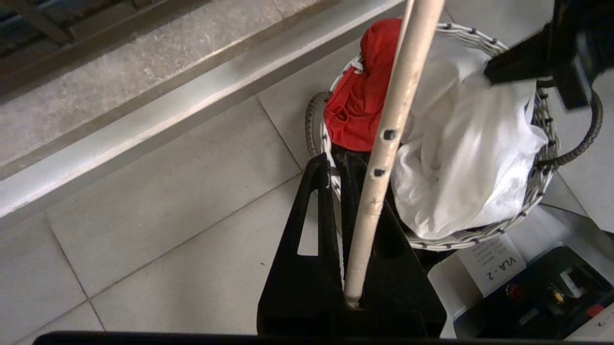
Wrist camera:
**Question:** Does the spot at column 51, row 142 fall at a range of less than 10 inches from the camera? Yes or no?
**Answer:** no

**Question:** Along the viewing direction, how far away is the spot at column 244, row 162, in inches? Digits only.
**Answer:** 31.5

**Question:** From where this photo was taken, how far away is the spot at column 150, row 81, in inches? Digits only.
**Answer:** 20.9

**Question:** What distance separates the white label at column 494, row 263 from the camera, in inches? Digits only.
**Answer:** 21.8

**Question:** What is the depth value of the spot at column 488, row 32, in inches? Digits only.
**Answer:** 34.8

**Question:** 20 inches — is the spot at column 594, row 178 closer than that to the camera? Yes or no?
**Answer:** no

